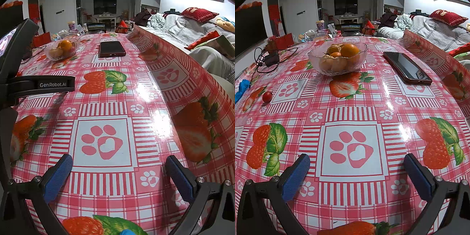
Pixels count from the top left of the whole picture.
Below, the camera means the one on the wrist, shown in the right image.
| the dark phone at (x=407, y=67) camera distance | 21 centimeters |
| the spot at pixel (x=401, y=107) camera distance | 15 centimeters |
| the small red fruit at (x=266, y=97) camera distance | 17 centimeters |
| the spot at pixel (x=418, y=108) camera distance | 15 centimeters |
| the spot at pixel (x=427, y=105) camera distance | 15 centimeters |
